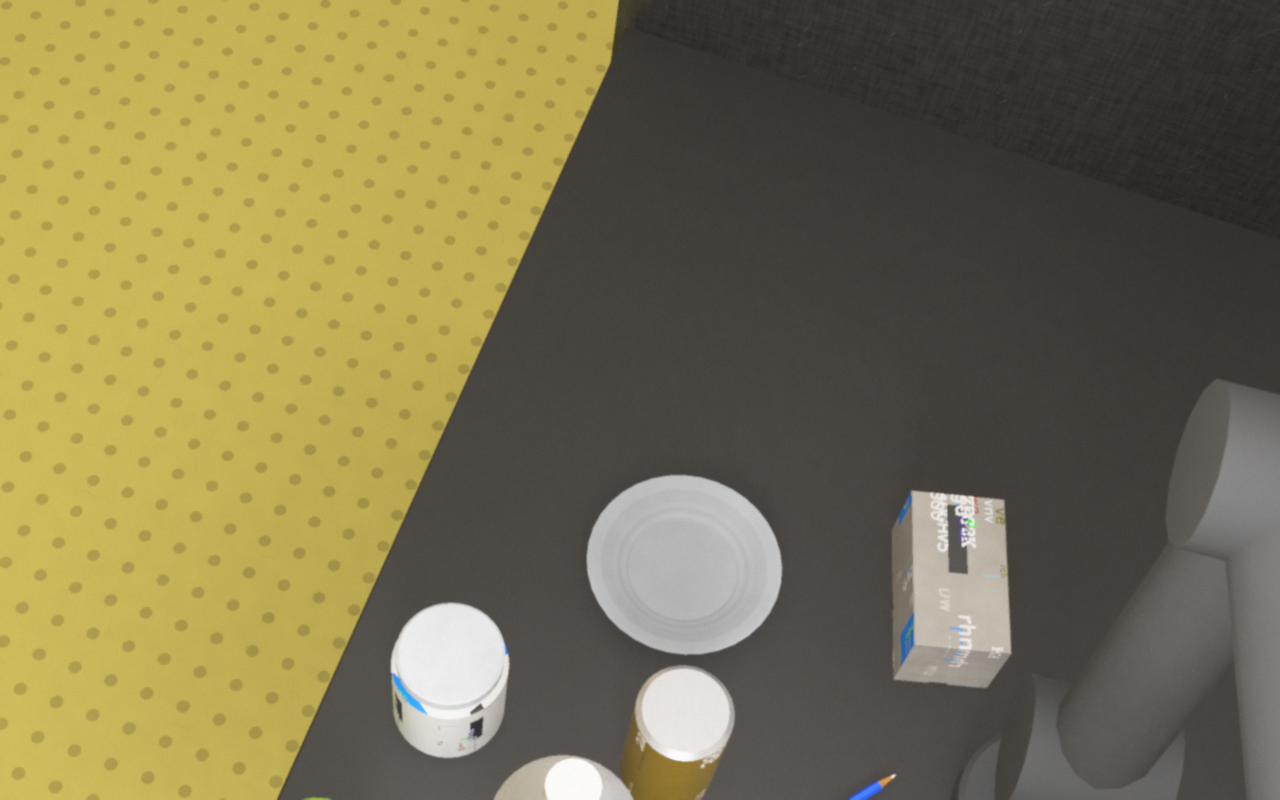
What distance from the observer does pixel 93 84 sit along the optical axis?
233.4cm

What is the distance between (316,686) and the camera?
1.971 meters

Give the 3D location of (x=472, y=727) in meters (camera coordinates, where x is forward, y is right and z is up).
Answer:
(1.264, -0.114, -0.224)

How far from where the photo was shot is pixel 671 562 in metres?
1.401

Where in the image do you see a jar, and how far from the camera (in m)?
[449,680], 1.230 m

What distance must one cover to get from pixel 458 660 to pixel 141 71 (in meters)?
1.361

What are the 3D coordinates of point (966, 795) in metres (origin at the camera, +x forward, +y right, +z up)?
(1.300, 0.229, -0.278)

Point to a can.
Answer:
[676, 735]

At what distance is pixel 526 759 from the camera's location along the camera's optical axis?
1317 mm

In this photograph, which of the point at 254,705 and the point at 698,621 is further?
the point at 254,705

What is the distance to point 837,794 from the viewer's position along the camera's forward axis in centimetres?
132.7

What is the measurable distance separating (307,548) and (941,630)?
3.056 ft

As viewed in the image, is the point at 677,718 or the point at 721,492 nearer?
the point at 677,718

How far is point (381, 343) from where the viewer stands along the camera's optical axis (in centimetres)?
218.9

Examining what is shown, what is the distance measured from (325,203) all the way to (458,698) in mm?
1174

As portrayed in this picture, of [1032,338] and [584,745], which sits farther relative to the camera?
[1032,338]

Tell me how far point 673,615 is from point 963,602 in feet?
0.700

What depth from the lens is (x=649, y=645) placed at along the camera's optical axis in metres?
1.351

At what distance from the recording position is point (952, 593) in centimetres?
133.8
